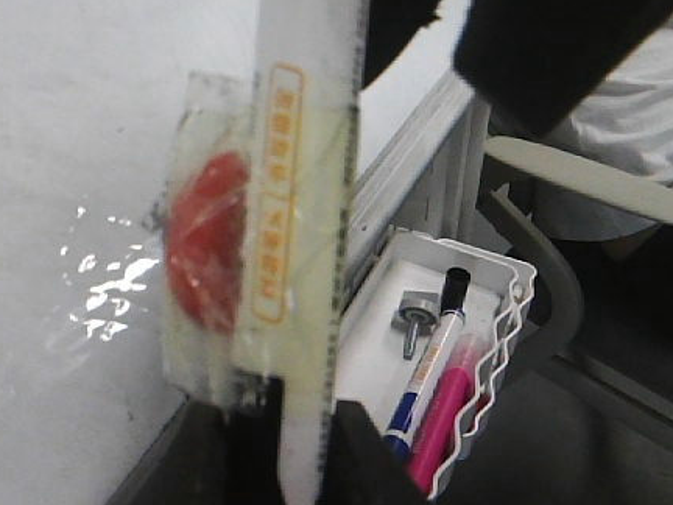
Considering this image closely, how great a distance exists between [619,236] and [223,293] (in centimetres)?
81.3

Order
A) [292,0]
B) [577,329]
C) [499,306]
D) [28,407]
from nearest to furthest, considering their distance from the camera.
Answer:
1. [292,0]
2. [28,407]
3. [499,306]
4. [577,329]

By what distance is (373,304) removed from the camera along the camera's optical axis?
521 mm

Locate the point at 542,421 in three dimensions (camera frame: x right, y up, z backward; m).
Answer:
(0.354, -0.291, -1.370)

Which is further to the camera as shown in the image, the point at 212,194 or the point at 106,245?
the point at 106,245

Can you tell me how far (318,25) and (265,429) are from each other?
5.1cm

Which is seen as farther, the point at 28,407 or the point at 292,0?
the point at 28,407

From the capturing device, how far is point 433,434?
0.422 m

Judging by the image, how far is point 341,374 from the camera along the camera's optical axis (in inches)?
18.80

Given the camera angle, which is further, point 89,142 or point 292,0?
point 89,142

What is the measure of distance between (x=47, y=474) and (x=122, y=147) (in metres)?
0.098

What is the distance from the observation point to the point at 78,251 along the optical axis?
0.205m

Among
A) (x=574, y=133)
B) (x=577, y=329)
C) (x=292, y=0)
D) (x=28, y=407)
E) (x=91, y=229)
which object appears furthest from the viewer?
(x=577, y=329)

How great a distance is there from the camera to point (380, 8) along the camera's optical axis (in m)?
0.150

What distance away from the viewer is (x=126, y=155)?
22.9 centimetres

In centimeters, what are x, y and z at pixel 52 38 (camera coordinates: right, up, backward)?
(-8.5, 6.4, -22.4)

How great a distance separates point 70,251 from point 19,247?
0.047 feet

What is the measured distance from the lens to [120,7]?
0.817ft

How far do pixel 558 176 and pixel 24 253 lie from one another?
688 mm

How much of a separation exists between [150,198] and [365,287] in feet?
0.999

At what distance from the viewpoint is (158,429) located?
0.664 feet

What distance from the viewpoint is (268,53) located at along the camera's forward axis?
0.288ft

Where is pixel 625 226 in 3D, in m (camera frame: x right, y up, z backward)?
(0.306, 0.028, -0.849)
